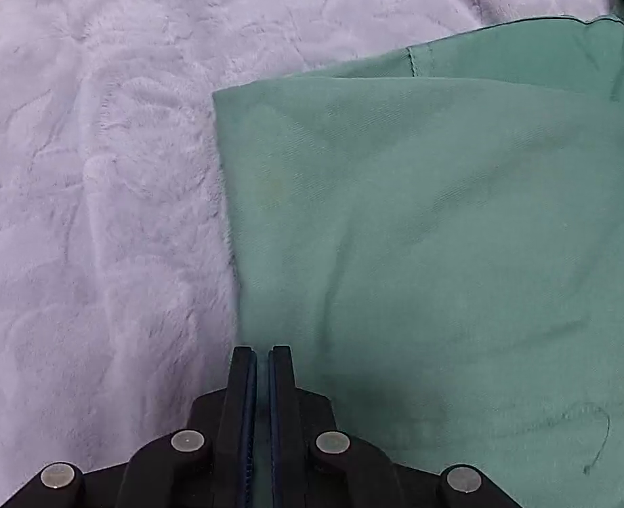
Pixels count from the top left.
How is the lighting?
Soft and fairly dim
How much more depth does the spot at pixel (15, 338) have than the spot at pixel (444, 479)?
Approx. 4 centimeters.
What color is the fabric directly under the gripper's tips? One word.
Green
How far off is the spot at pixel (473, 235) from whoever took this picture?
Approx. 12 centimeters.
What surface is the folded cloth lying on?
It is lying on a soft, fuzzy, pale lilac blanket.
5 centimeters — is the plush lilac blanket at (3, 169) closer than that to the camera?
No.
